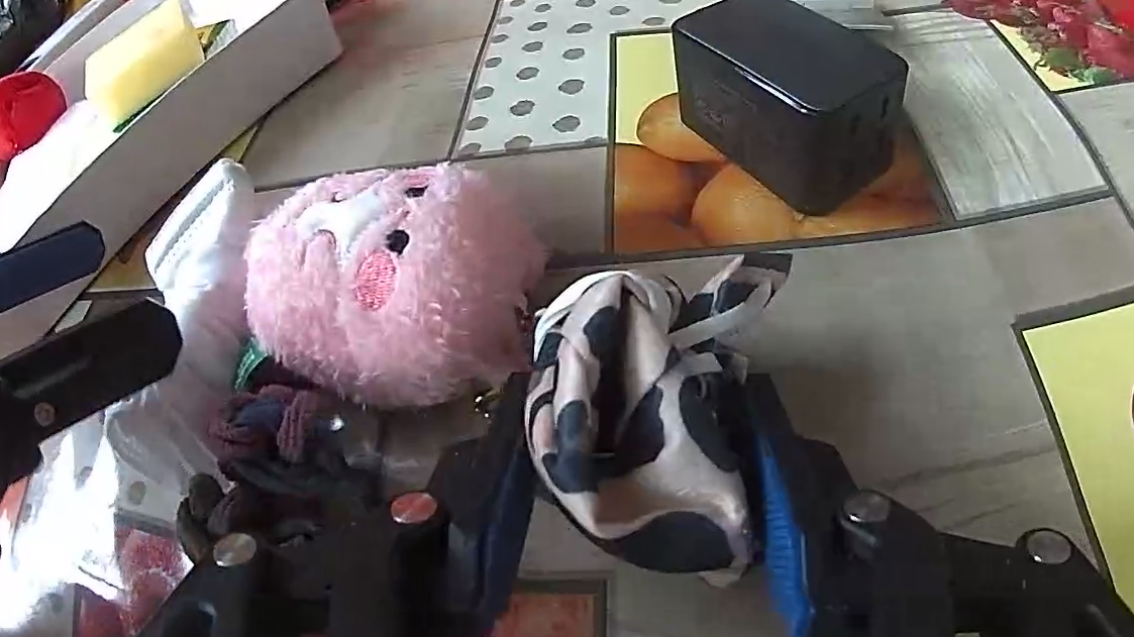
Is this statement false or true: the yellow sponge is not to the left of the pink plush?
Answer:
false
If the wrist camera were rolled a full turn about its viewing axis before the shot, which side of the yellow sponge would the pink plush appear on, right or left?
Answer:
right
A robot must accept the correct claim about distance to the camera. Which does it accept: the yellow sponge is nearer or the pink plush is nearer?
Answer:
the pink plush is nearer
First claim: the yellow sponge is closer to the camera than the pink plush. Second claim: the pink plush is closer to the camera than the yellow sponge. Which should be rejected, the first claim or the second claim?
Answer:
the first claim
